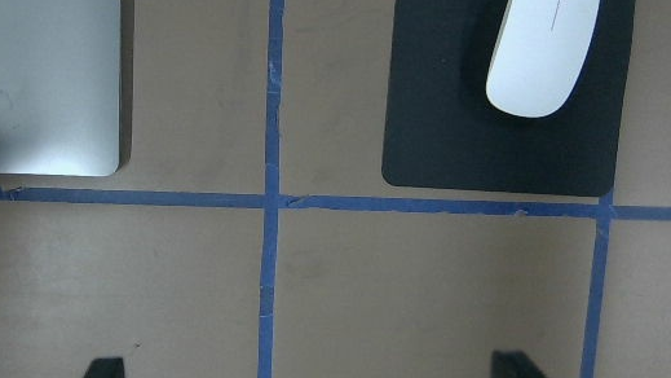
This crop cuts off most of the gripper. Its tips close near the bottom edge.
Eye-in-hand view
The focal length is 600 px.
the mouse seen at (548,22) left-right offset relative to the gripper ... 175 millimeters to the right.
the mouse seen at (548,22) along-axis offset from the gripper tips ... 246 millimeters.
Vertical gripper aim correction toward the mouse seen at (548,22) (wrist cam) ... Up.
